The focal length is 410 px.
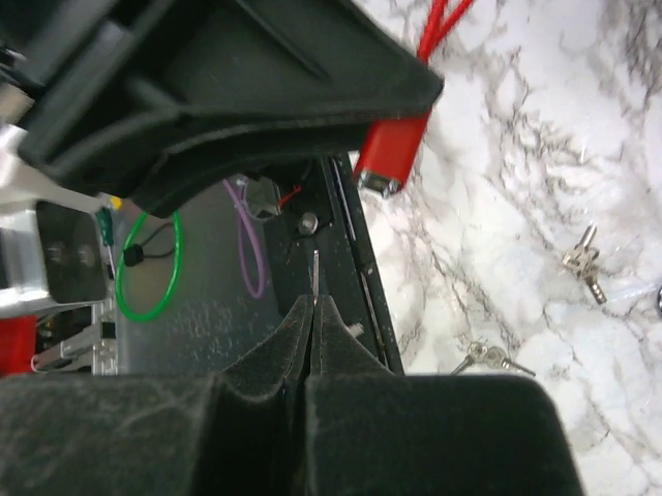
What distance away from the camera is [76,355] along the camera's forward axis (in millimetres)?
786

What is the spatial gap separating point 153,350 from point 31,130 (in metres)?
0.625

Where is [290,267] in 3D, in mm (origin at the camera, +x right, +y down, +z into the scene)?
(-57, 22, 535)

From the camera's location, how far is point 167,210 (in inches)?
7.07

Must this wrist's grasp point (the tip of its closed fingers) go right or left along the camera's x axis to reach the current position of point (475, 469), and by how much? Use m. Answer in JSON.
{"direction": "right", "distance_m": 0.016}

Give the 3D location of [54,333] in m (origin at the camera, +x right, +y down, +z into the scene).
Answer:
(-0.598, 0.178, 0.860)

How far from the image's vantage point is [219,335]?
1.917 ft

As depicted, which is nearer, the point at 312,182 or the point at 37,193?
the point at 37,193

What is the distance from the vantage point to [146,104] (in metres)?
0.121

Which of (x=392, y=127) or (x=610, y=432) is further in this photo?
(x=610, y=432)

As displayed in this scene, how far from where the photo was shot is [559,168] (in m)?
0.379

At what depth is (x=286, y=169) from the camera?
537 millimetres

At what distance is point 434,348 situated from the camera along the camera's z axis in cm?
41.1

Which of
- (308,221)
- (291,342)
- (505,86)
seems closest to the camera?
(291,342)

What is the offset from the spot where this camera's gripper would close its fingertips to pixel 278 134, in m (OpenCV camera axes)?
(-0.016, -0.066, 0.014)

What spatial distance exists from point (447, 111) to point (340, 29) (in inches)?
14.17

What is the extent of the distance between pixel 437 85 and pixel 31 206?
147mm

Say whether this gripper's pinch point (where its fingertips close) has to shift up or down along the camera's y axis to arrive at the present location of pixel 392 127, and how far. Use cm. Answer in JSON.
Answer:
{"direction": "up", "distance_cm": 6.0}

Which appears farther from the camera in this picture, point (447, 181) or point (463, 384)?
point (447, 181)

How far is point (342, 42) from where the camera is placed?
0.422 ft

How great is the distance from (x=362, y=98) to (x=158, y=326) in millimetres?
641

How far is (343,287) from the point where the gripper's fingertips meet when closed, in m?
0.339

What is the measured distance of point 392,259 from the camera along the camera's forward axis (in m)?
0.457

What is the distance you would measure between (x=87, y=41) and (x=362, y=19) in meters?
0.082

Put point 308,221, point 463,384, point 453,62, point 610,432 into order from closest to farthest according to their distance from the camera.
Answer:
point 463,384, point 610,432, point 453,62, point 308,221

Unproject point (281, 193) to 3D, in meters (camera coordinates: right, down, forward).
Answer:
(-0.072, -0.078, 0.563)

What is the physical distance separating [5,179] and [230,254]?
1.552 feet
